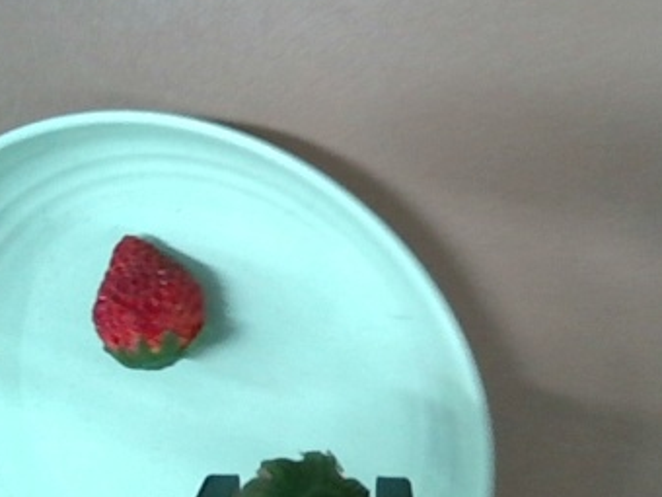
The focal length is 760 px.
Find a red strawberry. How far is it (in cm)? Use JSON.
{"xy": [148, 303], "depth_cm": 20.9}
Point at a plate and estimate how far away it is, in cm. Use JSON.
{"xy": [37, 458], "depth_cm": 26.2}
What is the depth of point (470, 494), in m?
0.21
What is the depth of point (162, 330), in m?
0.21
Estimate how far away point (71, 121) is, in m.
0.20
